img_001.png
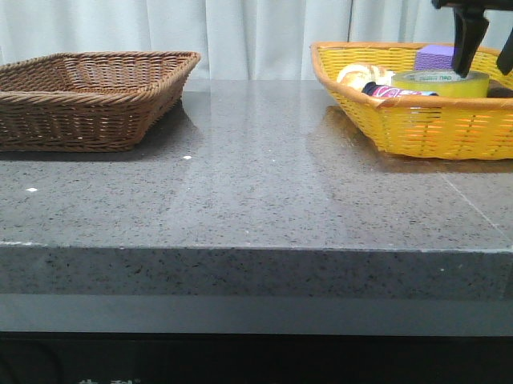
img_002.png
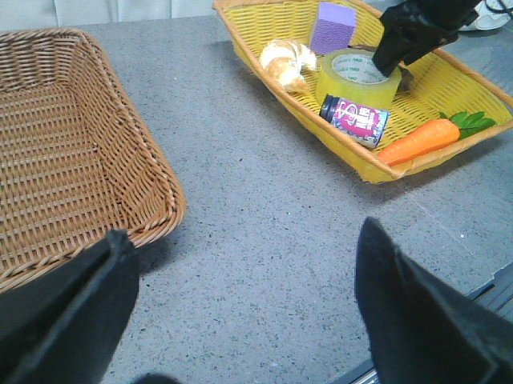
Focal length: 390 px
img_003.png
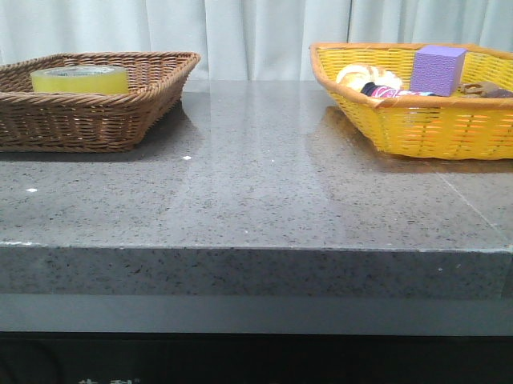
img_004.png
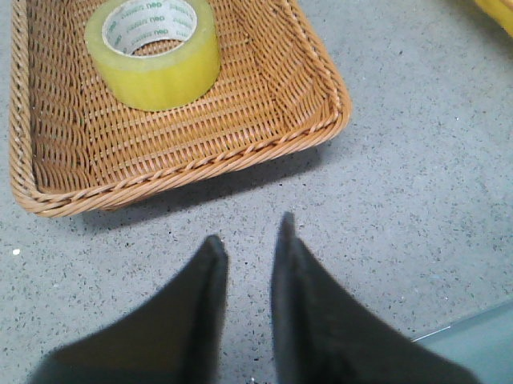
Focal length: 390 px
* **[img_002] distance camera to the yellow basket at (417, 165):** 15 in.
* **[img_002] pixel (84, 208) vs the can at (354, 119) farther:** The can at (354, 119).
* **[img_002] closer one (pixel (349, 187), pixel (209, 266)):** Pixel (209, 266).
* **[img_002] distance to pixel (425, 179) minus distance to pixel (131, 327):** 7 in.
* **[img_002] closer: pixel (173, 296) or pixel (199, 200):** Pixel (173, 296).
